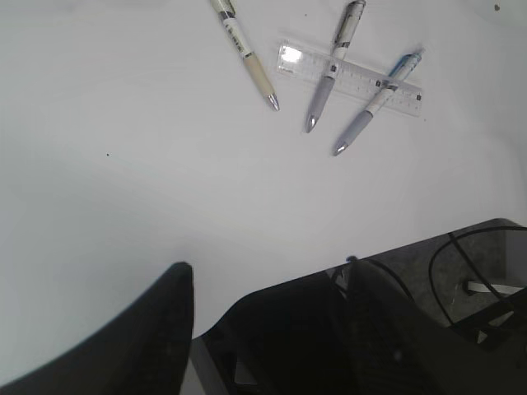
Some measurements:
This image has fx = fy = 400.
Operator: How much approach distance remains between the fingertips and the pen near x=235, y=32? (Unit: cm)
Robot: approximately 27.0cm
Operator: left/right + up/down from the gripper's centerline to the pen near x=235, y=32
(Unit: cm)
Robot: 2.9cm left, 6.9cm up
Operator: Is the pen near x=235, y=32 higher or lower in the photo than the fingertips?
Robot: higher
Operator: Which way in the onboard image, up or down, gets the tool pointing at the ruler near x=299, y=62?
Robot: up
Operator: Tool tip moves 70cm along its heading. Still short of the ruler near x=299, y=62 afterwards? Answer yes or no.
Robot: no
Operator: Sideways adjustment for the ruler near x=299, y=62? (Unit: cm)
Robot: 2.8cm right
